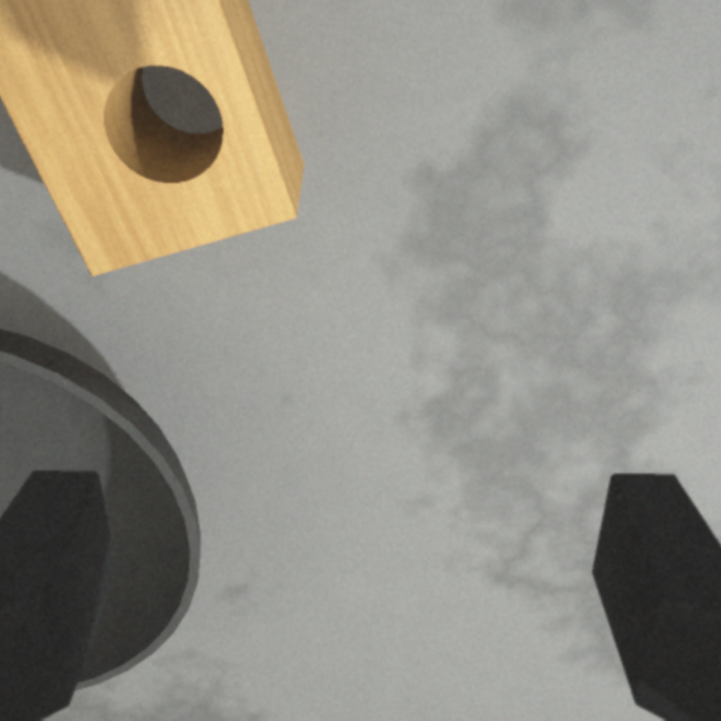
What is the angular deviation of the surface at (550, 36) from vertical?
roughly 90 degrees

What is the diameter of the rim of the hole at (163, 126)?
roughly 2.6 cm

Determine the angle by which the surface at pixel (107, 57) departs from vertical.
roughly 90 degrees

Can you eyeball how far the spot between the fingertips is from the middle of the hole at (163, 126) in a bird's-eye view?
roughly 4.8 cm

